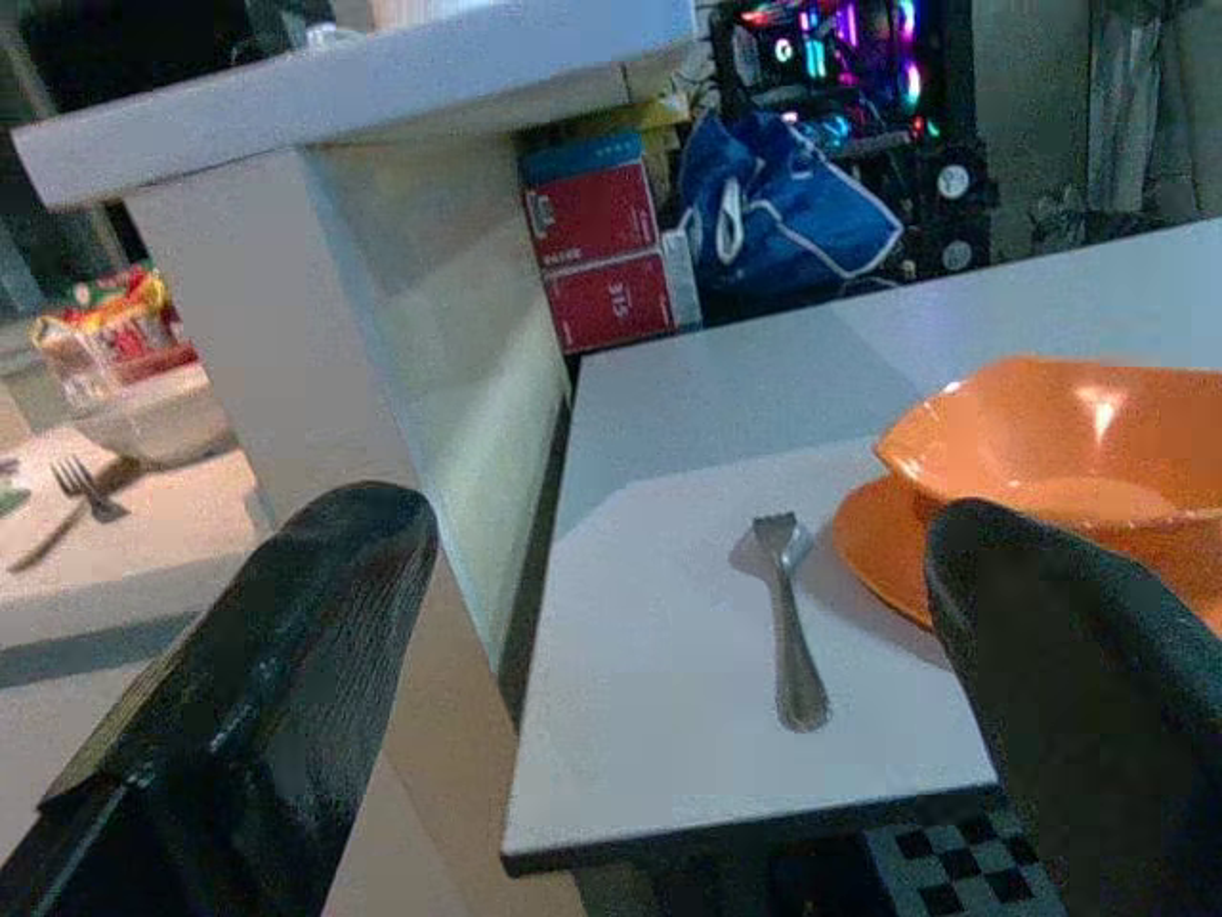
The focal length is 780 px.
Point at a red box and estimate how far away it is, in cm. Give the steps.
Location: (596, 214)
Edges: (581, 174), (601, 259)
Size in the image = √((601 − 581)² + (259 − 174)²) = 87 px
True size ≈ 10.4 cm
Depth = focal length × true size ÷ size in the image = 780 × 10.4 ÷ 87 = 93.2 cm
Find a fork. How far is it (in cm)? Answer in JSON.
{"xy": [73, 478], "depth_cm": 69.5}
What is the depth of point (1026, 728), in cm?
8.0
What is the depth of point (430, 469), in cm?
45.3
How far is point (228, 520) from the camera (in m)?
0.500
